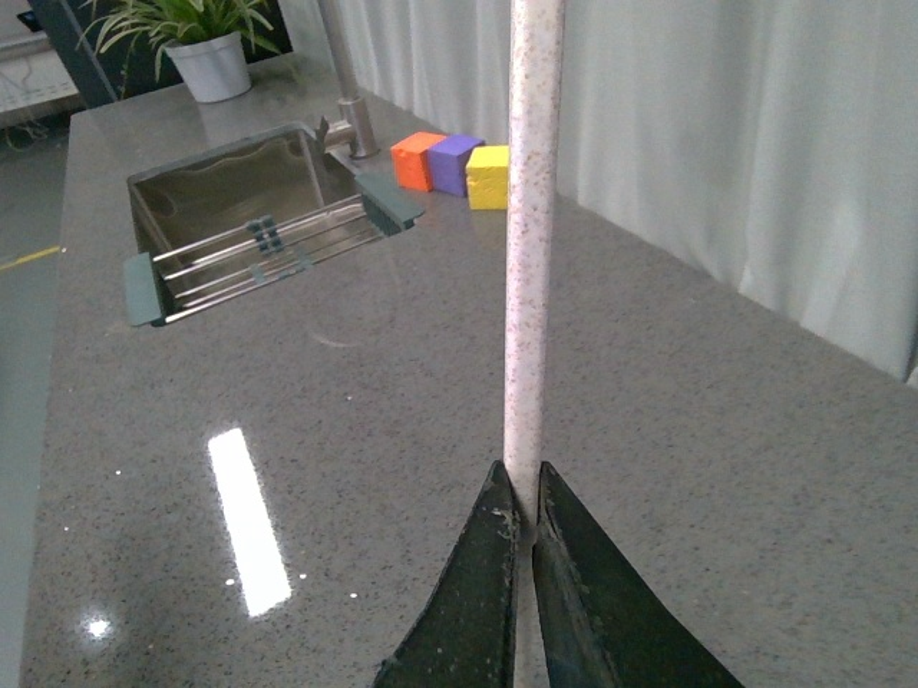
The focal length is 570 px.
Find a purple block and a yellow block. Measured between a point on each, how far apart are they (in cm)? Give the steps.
Purple block: at (448, 156), depth ≈ 76.0 cm
Yellow block: at (489, 164), depth ≈ 71.3 cm
Difference across the image ≈ 5.9 cm
Depth difference = 76.0 - 71.3 = 4.7 cm
Total distance = √(difference across the image² + depth difference²) = √(5.9² + 4.7²) = 7.5 cm
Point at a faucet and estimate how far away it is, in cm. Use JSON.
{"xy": [355, 129], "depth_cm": 92.7}
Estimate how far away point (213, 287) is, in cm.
76.7
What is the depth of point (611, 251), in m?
0.631
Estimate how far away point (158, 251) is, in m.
0.878
